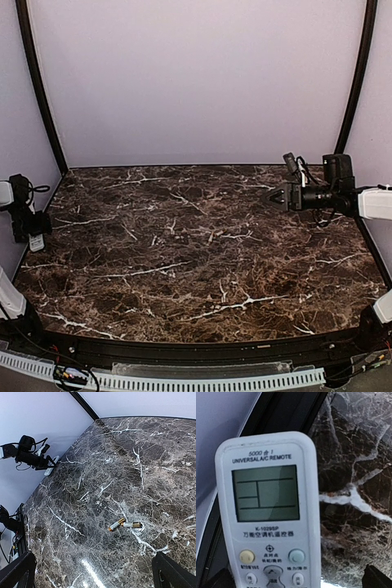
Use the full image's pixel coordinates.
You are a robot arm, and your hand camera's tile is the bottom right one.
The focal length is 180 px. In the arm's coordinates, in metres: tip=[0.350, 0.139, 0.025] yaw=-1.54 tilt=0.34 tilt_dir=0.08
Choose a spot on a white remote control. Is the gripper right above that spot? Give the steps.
White remote control: at (268, 525)
Where the gripper would land: (298, 578)
Gap right in the image ≈ -0.013 m
Gap up in the image ≈ 0.036 m
Image right, in the arm's axes = (cos(yaw), sin(yaw)) = (cos(-1.54), sin(-1.54)) = (0.031, -1.000)
Image up, in the arm's axes = (-sin(yaw), cos(yaw)) = (1.000, 0.031)
Move = gap right × image right + gap up × image up = -0.013 × (0.031, -1.000) + 0.036 × (1.000, 0.031) = (0.036, 0.014) m
Target = tip + move = (0.350, 0.139) + (0.036, 0.014) = (0.386, 0.153) m
Distance to move = √(0.036² + 0.014²) = 0.039 m
Lined up (within 0.02 m)? 0.039 ≥ 0.02, so no
